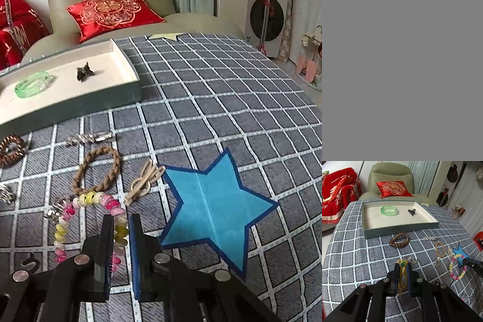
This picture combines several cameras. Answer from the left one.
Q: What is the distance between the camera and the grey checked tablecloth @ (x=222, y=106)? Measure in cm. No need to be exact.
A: 27 cm.
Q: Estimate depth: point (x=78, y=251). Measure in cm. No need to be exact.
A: 15 cm.
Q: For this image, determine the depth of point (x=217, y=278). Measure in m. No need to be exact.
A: 0.06 m.
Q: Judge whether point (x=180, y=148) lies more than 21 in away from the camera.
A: No.
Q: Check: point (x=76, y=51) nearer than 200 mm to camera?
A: No.
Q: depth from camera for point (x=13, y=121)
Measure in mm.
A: 206 mm.
